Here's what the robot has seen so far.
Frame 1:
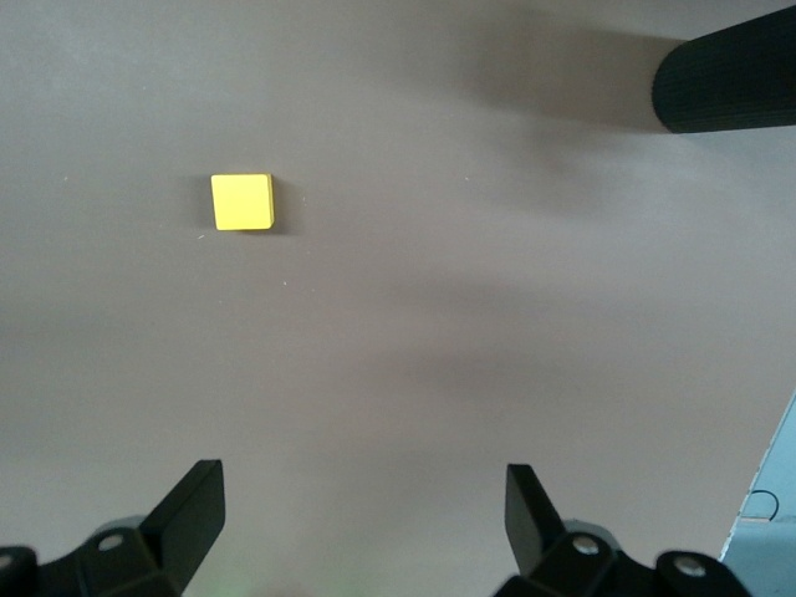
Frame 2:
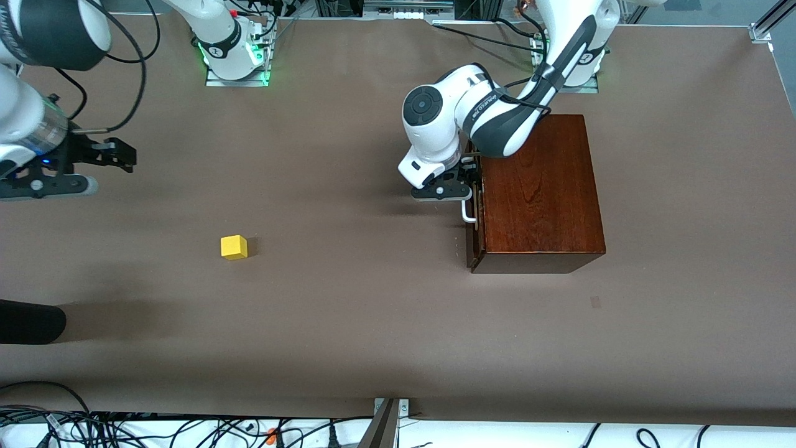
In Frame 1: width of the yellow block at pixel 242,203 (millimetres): 55
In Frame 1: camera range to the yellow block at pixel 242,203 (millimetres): 437
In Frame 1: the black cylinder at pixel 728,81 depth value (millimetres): 412
